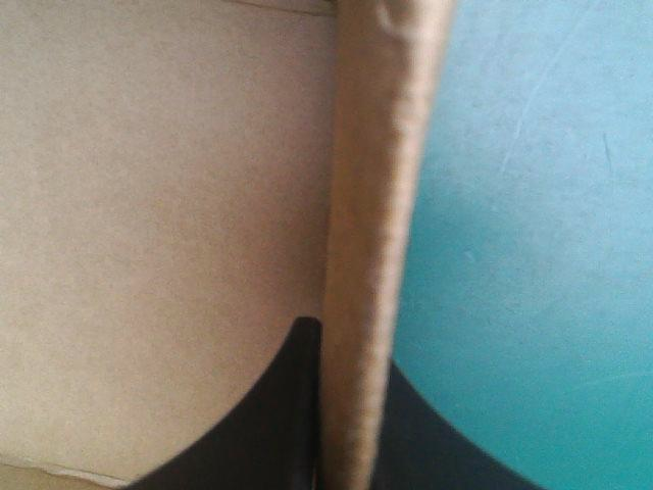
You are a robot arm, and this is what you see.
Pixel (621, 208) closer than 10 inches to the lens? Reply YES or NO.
YES.

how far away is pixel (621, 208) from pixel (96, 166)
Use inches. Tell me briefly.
5.7 inches

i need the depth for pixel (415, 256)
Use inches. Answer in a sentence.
It's 5.8 inches away.

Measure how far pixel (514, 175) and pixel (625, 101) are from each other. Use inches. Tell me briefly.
Somewhere around 1.3 inches.

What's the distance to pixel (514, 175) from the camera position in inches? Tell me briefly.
Around 5.4 inches.

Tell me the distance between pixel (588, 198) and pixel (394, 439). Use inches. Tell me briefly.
3.9 inches

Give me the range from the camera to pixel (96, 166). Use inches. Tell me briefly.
Close to 5.5 inches.

